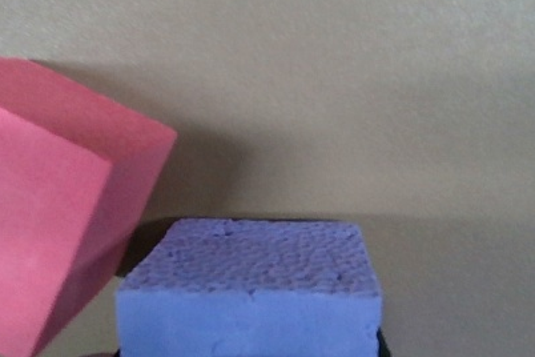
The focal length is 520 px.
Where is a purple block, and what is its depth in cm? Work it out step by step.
Pixel: (250, 319)
Edges: (119, 339), (376, 343)
Size in the image = sqrt((376 - 119)**2 + (343 - 339)**2) = 257 px
True size ~ 5.6 cm
Depth = focal length * true size / size in the image = 520 * 5.6 / 257 = 11.3 cm
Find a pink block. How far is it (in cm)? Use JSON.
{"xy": [11, 177], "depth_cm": 12.2}
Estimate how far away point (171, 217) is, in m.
0.183
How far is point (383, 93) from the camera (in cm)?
17.5
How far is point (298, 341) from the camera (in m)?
0.112
